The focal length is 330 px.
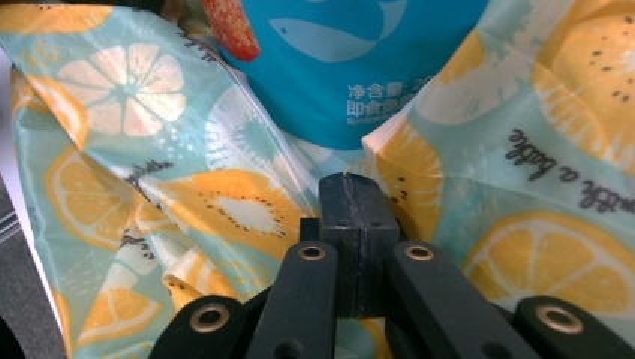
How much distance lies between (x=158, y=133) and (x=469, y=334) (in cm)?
11.5

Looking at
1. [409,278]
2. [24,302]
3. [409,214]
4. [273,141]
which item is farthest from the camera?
[24,302]

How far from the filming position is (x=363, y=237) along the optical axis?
0.080 meters

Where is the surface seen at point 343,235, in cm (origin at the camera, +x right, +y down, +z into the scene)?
(0.7, 1.4, 8.0)

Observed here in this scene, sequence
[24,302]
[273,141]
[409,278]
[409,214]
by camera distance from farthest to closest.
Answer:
[24,302] > [273,141] > [409,214] > [409,278]

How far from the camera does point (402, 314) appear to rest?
67mm

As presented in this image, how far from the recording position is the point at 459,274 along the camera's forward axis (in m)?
0.063

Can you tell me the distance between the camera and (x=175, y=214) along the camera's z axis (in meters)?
0.110

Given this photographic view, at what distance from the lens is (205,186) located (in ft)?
0.371

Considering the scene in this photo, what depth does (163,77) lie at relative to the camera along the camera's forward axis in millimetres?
136

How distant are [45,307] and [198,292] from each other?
104.2 cm

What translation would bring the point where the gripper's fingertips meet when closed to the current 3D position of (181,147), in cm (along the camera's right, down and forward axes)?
(-5.7, -1.8, 0.3)

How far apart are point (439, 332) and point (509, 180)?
0.050 meters

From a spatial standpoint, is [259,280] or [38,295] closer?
[259,280]

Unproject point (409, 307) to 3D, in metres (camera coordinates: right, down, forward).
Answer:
(0.018, 0.025, 0.062)

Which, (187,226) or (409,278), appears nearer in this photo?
(409,278)

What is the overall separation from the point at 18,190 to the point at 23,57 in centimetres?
6.1

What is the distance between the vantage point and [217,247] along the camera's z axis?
0.105 meters

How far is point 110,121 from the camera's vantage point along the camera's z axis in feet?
0.436

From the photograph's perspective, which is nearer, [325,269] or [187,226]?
[325,269]

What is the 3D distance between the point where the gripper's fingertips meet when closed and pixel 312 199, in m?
0.010

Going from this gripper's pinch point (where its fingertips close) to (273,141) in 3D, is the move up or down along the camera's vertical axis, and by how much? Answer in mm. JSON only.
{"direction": "up", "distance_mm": 21}

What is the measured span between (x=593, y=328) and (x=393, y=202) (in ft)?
0.181

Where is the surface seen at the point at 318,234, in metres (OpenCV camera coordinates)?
(0.000, 0.015, 0.089)

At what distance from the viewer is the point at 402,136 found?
0.301ft

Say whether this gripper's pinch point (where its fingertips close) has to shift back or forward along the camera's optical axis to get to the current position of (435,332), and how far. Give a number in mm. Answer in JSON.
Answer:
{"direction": "back", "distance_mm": 59}

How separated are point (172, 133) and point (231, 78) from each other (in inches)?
1.43
